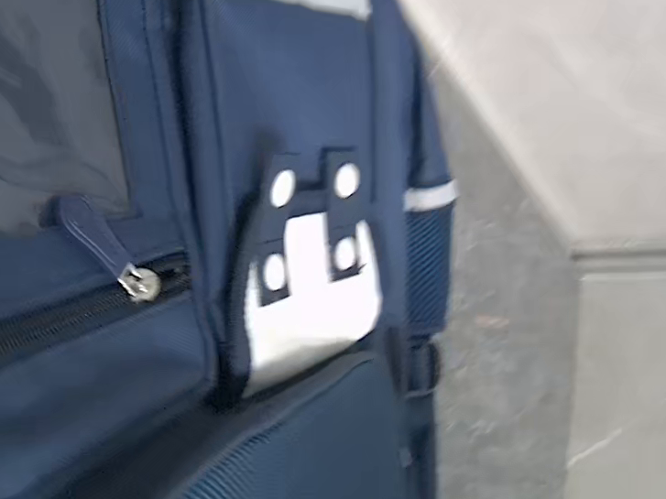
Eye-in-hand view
- camera-nearest of the surface at x=347, y=340 and the surface at x=78, y=356: the surface at x=78, y=356
- camera-nearest of the surface at x=478, y=354 and the surface at x=0, y=293: the surface at x=0, y=293
- camera-nearest of the surface at x=360, y=168 and the surface at x=489, y=38: the surface at x=360, y=168
- true distance the surface at x=76, y=21 to the surface at x=478, y=354: 0.472 m
- the surface at x=76, y=21 camera depth: 0.193 m
- Euclidean distance the surface at x=489, y=38 to the surface at x=347, y=340: 0.343 m
- 3D dist the surface at x=360, y=168 to the surface at x=0, y=293: 0.203 m
